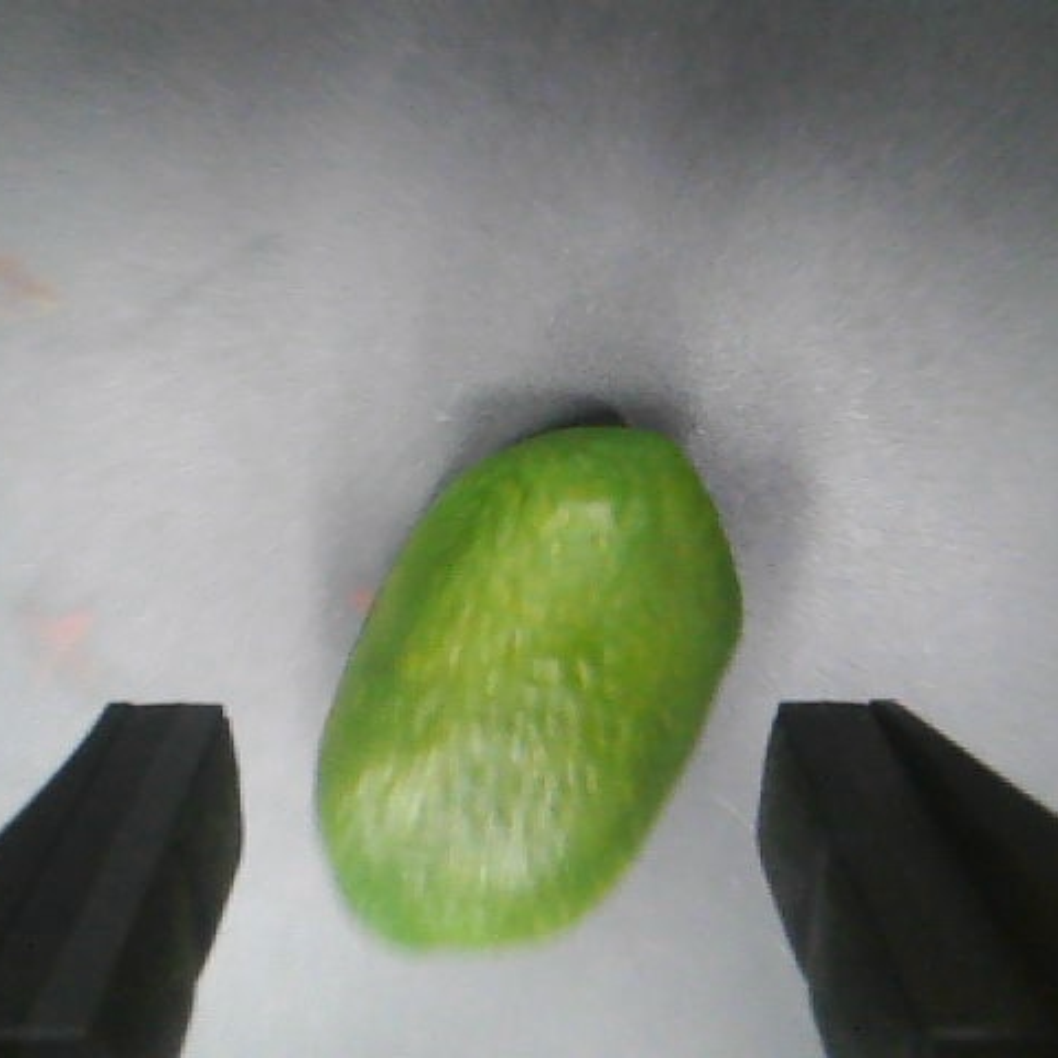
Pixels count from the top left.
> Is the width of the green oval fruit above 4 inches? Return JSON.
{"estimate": false}
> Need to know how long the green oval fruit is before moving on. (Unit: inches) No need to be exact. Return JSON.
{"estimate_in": 3}
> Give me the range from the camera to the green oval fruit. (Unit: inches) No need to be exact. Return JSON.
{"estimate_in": 6}
